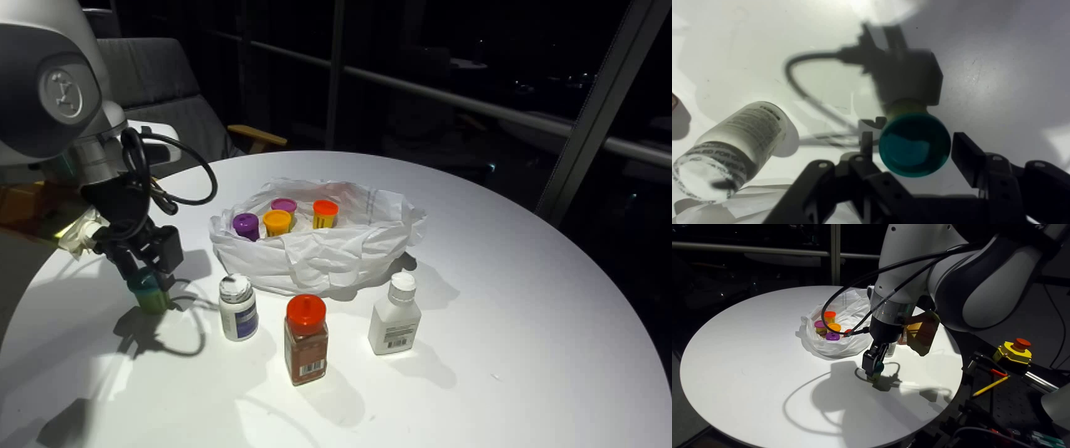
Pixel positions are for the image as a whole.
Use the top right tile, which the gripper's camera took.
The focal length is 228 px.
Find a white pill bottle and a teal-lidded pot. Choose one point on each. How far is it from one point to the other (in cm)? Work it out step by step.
White pill bottle: at (743, 137), depth ≈ 16.0 cm
Teal-lidded pot: at (914, 144), depth ≈ 16.2 cm
Gap across the image ≈ 12.1 cm
Depth gap = 16.2 − 16.0 = 0.2 cm
Straight-line distance = √(gap across the image² + depth gap²) = √(12.1² + 0.2²) = 12.1 cm
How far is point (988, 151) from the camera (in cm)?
22.0
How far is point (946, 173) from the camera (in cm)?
23.3
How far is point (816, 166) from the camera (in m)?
0.11
